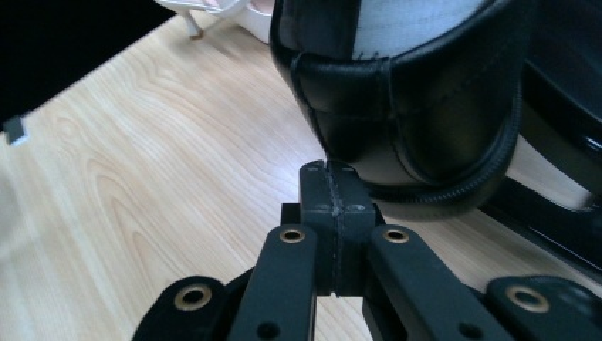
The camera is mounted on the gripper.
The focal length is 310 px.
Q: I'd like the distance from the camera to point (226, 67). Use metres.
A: 0.361
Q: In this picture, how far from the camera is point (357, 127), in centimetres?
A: 11.3
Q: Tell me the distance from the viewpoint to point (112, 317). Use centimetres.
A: 23.5
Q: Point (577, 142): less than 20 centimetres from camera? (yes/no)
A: yes
